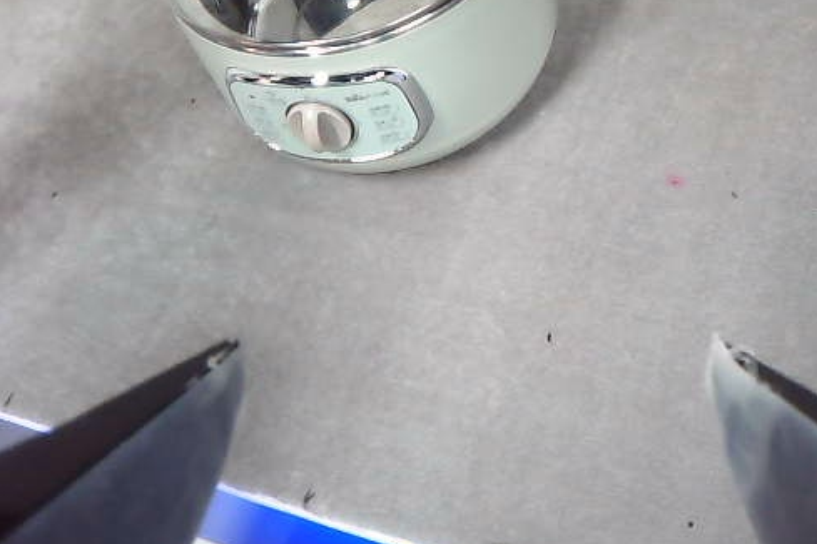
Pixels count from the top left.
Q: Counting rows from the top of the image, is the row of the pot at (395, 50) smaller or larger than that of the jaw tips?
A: smaller
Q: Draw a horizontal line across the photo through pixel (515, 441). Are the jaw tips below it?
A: no
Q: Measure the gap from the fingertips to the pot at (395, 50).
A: around 30 centimetres
